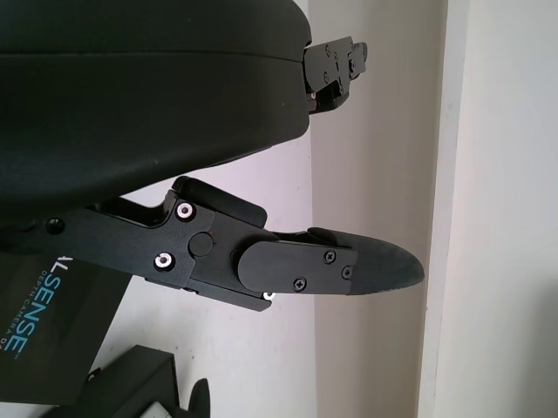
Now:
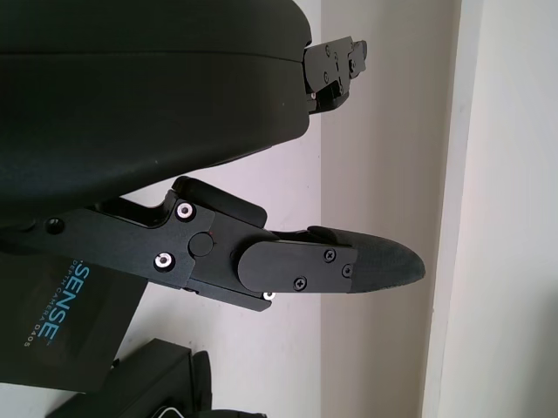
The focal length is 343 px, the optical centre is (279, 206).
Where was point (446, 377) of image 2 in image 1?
[442, 376]
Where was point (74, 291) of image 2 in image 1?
[44, 302]
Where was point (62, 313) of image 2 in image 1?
[31, 325]
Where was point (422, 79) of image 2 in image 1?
[413, 78]
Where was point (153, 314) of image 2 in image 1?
[135, 321]
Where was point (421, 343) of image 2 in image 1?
[416, 343]
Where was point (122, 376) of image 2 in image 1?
[102, 385]
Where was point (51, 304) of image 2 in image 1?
[18, 316]
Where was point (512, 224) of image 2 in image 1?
[505, 222]
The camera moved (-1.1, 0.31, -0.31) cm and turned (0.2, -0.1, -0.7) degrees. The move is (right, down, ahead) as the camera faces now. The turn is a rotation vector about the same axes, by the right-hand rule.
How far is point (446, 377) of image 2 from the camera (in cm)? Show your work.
Match in image 1: (442, 376)
Lens distortion: small
With the camera's turn undone = (442, 376) rotated by (-0.2, 0.1, 0.7) degrees = (441, 380)
Parallax in x = 441 − 446 = -5 px, too small to triangulate
Depth ≈ 54.2 cm
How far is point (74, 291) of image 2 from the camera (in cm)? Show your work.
Match in image 1: (44, 302)
Lens distortion: small
With the camera's turn undone = (44, 302) rotated by (-0.2, 0.1, 0.7) degrees = (43, 300)
Parallax in x = 43 − 74 = -31 px
Pixels from centre = 43 − 279 = -236 px
Depth = (focal length × move right − pixels from centre × move ahead) ÷ parallax = (343 × (-1.1) − (-236) × (-0.31)) ÷ (-31) = (-377.3 − 73.16) ÷ (-31) = -450.46 ÷ (-31) = 14.5 cm
